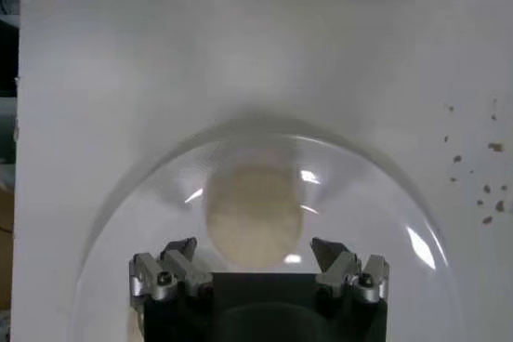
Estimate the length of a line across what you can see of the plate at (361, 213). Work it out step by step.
Real span ≈ 28.9 cm
Edges: (97, 238), (439, 237)
Span in pixels = sqrt((439 - 97)^2 + (238 - 237)^2) = 342 px
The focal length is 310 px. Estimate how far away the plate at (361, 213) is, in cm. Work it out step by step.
Distance = focal length * real span / span in pixels = 310 * 28.9 / 342 = 26.2 cm
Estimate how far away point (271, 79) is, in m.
0.264
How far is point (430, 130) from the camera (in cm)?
26.7
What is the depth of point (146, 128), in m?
0.256
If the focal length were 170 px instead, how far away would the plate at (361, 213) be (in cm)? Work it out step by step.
Distance = focal length * real span / span in pixels = 170 * 28.9 / 342 = 14.4 cm
